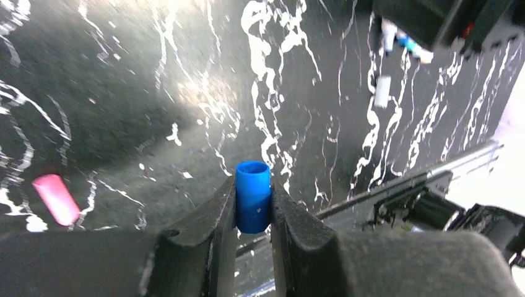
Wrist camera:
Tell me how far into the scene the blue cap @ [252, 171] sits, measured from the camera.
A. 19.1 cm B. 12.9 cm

B

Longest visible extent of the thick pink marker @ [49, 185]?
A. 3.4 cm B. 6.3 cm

A

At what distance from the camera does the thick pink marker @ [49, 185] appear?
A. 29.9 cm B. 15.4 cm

B

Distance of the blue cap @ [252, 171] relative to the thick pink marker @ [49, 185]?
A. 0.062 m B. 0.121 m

B

